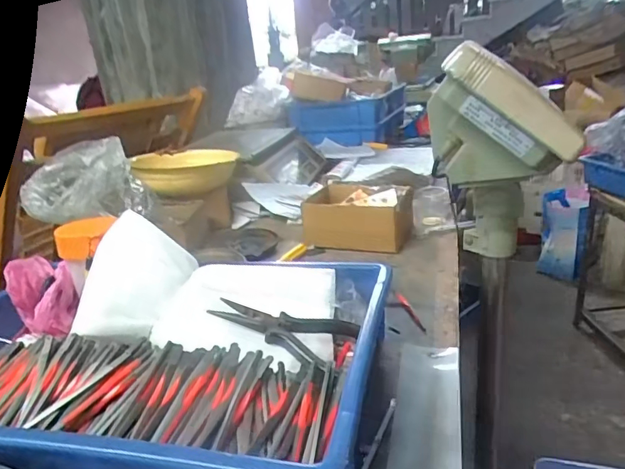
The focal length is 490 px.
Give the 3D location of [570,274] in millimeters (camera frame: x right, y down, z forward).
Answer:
(979, 154, 1878)

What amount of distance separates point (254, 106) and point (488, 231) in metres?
0.895

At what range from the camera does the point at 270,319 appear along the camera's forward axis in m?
0.474

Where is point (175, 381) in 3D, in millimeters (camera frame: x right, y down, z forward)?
(-103, 111, 372)

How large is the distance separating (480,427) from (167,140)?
1021 millimetres

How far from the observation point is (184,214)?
0.809 m

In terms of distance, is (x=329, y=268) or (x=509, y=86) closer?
(x=509, y=86)

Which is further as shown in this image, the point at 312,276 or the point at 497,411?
the point at 497,411

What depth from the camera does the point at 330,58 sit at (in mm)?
1651

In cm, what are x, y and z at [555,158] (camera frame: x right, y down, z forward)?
(23.8, -7.4, 48.3)

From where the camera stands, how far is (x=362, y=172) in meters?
1.111

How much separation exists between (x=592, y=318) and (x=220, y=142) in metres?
1.254

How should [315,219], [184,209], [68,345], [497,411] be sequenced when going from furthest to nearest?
[497,411], [184,209], [315,219], [68,345]

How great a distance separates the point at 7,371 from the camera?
0.420 m

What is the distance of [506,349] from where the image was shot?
4.899 feet

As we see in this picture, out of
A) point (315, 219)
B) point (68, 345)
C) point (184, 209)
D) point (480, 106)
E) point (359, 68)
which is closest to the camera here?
point (68, 345)

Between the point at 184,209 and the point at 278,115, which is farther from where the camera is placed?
the point at 278,115

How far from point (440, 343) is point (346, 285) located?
0.111 metres

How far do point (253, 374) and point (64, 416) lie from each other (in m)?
0.143

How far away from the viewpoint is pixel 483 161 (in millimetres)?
512

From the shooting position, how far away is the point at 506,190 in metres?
0.597

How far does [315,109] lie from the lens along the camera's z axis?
132.7 centimetres

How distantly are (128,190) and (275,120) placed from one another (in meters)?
0.717
